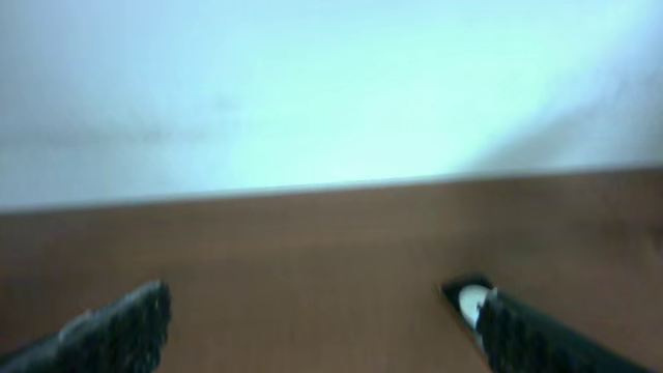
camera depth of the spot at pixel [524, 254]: 19.3 in
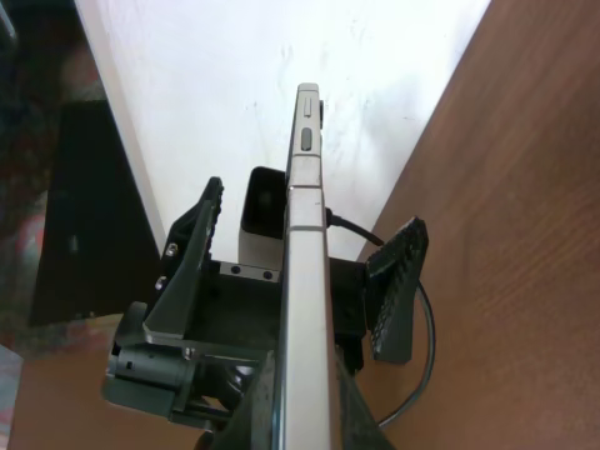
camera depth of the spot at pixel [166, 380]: 10.9 in
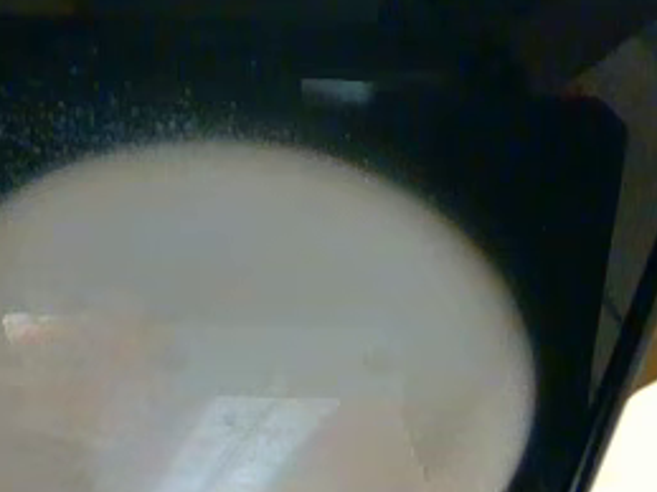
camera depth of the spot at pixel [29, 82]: 2.3 in
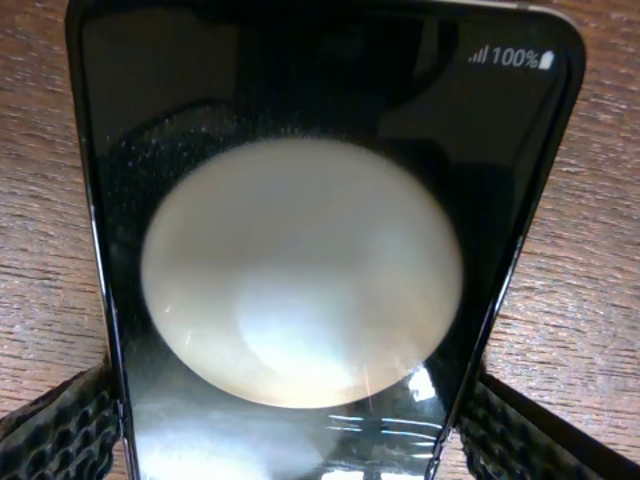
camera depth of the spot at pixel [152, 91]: 2.3 in
